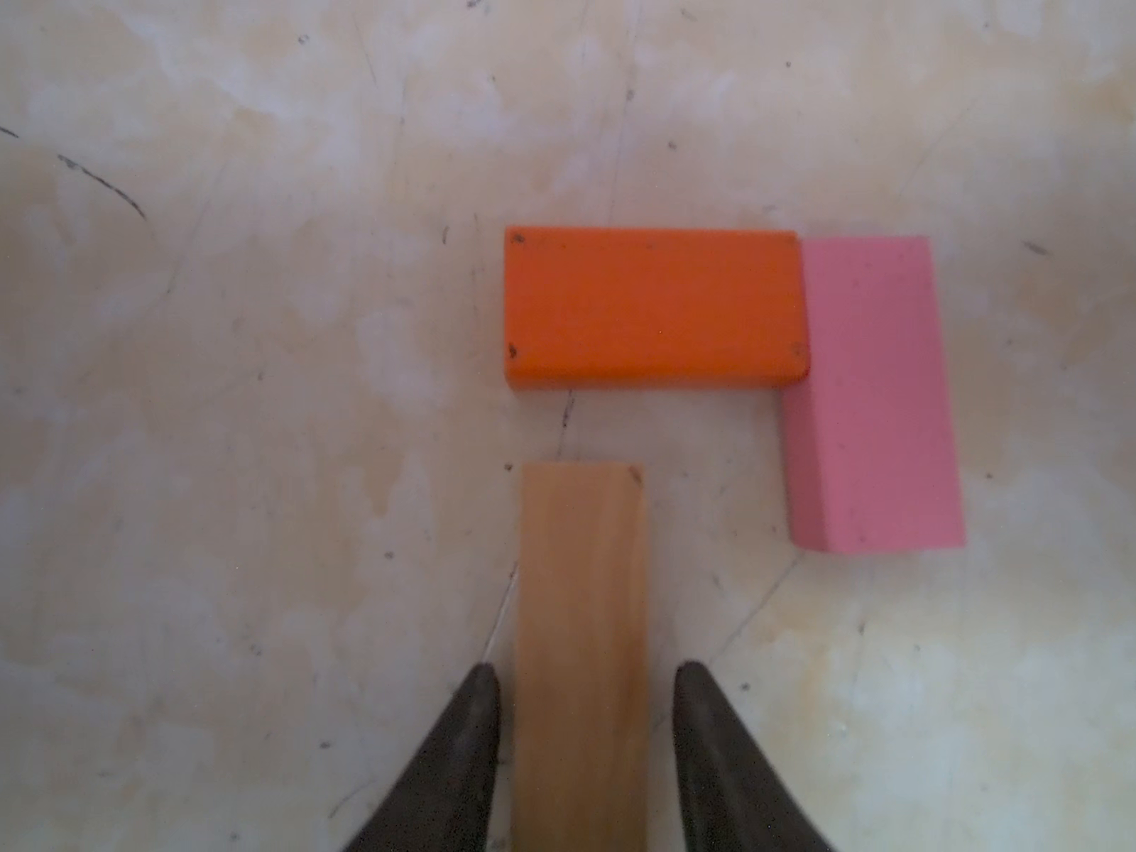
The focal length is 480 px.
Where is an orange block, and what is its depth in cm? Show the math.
Position in the image: (632, 306)
Endpoints: (505, 306), (804, 306)
Apparent size = 804 − 505 = 299 px
True size ≈ 6.0 cm
Distance = focal length × true size ÷ apparent size = 480 × 6.0 ÷ 299 = 9.6 cm
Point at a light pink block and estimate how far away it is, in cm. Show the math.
Position in the image: (869, 448)
Endpoints: (851, 238), (879, 551)
Apparent size = √((879 − 851)² + (551 − 238)²) = 314 px
True size ≈ 5.9 cm
Distance = focal length × true size ÷ apparent size = 480 × 5.9 ÷ 314 = 9.0 cm
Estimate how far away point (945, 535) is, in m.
0.093
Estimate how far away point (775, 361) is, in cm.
9.5
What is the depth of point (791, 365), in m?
0.095
